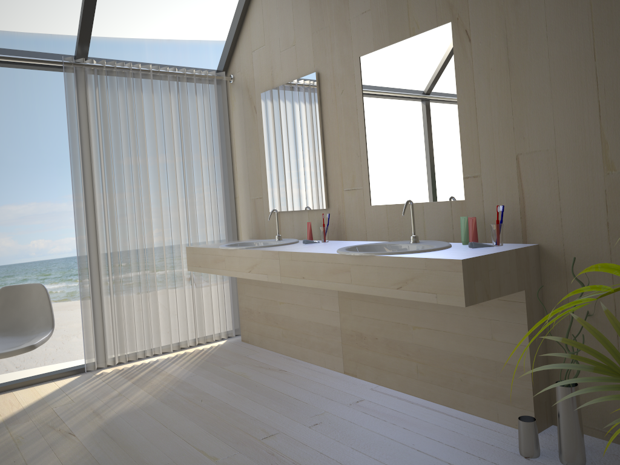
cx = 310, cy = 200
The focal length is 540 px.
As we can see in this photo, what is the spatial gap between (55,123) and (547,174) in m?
12.9

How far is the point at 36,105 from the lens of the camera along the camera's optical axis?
12.7 metres

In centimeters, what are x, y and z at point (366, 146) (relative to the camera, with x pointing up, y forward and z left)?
(31, 310, -33)

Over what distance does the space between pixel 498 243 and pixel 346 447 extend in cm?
108

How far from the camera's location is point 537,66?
7.39 ft

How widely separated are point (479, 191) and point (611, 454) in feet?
3.82

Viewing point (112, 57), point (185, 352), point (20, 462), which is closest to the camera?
point (20, 462)

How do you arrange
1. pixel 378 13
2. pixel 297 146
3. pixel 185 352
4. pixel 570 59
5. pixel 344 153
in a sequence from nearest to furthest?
pixel 570 59 → pixel 378 13 → pixel 344 153 → pixel 297 146 → pixel 185 352

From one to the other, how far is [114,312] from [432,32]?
8.90ft

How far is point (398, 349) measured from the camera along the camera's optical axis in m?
2.80

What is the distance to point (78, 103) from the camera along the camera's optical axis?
360 cm

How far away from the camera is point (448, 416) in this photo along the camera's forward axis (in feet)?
8.07

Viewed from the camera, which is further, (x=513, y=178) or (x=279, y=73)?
(x=279, y=73)

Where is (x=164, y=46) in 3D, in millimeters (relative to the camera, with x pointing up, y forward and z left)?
(3971, 13873, 3769)

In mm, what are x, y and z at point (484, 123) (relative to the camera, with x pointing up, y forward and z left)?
(355, 2469, -805)

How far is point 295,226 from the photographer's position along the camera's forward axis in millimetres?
3705

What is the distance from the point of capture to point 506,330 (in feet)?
7.51

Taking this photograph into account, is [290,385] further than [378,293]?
Yes

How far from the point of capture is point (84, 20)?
3509mm

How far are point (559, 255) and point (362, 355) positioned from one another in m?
1.26

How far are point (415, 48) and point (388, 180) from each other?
0.72 m

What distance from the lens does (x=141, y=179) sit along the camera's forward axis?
3829 mm
